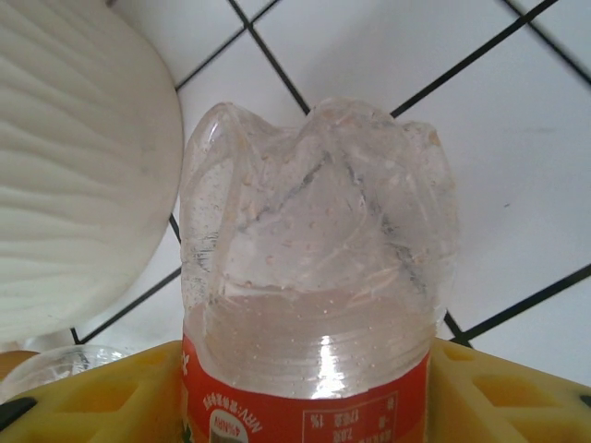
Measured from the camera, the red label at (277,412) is 6.6 centimetres away.
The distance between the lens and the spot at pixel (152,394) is 6.7 centimetres.
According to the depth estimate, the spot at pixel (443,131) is 16.5 centimetres from the camera.
